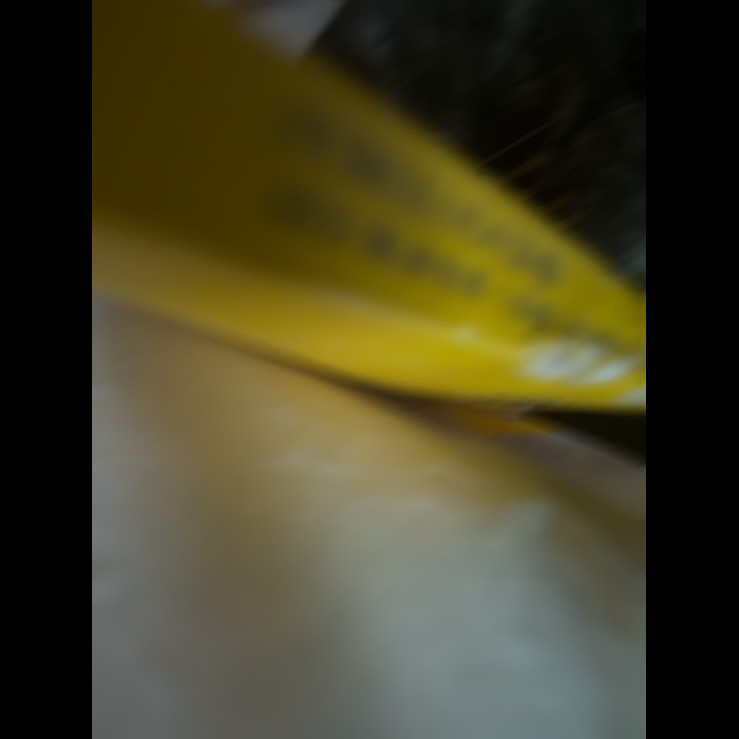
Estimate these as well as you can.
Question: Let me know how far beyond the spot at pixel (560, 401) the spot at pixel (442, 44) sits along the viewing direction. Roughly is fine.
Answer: 2cm.

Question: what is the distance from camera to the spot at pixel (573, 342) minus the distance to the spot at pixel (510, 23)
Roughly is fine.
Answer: -2cm.

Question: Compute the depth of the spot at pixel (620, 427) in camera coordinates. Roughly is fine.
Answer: 6cm.

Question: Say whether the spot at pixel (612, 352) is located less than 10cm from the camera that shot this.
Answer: Yep.

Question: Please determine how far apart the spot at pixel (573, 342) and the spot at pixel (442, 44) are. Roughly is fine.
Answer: 10cm.

